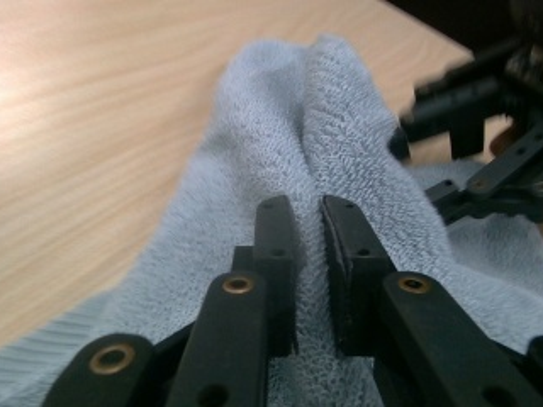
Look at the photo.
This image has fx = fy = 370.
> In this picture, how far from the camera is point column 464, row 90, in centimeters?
roughly 19.2 centimeters
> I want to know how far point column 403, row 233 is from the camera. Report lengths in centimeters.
roughly 12.3 centimeters
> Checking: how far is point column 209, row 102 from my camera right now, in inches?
roughly 8.8 inches
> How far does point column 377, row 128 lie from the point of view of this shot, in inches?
roughly 6.4 inches
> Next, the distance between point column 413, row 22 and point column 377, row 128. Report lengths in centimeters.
roughly 33.3 centimeters
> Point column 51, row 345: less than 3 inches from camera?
no
